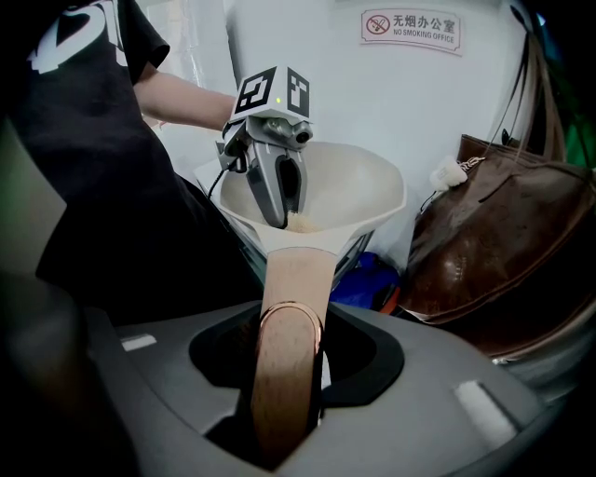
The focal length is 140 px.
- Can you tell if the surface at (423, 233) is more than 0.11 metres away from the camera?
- Yes.
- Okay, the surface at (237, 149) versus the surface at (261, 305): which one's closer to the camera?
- The surface at (261, 305).
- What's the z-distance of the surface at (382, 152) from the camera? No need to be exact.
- Approx. 0.35 metres.
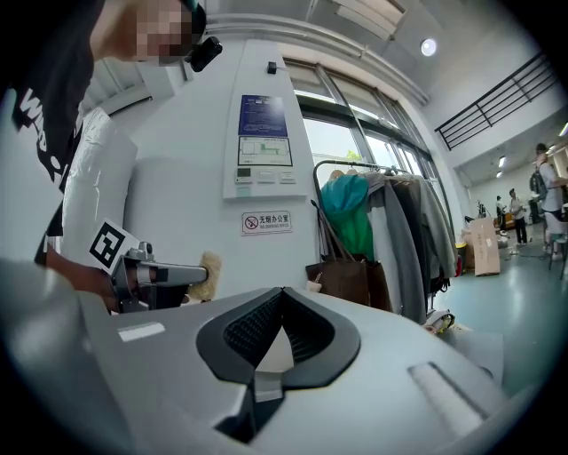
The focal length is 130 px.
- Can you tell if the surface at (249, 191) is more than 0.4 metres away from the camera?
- Yes.
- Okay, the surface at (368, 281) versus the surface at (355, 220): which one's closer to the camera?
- The surface at (368, 281).
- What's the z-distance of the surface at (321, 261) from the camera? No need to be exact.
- Approx. 0.65 metres.
